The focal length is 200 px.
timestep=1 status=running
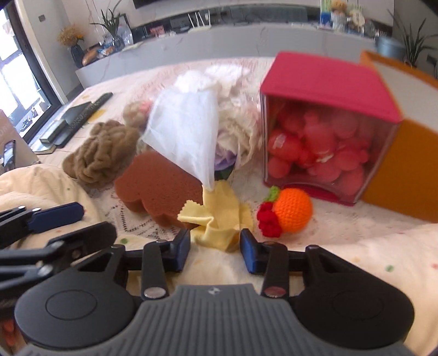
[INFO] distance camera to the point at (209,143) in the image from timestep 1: 164 millimetres.
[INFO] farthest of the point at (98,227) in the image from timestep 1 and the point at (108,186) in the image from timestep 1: The point at (108,186) in the image from timestep 1.
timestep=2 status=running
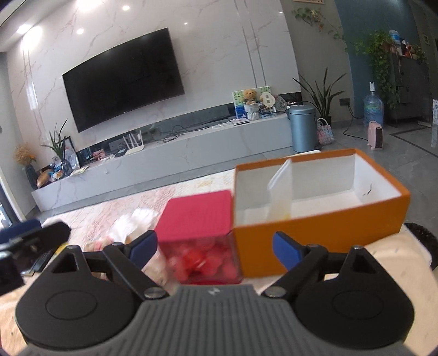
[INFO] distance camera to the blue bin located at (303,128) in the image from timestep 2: 1578 millimetres.
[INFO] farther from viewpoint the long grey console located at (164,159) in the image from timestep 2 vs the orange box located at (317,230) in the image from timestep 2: The long grey console.
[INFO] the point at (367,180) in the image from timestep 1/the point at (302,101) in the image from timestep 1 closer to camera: The point at (302,101) in the image from timestep 1.
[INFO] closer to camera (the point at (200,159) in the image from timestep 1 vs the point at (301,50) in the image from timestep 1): The point at (200,159) in the image from timestep 1.
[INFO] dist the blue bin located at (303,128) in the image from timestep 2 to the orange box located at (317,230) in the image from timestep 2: 1552 millimetres.
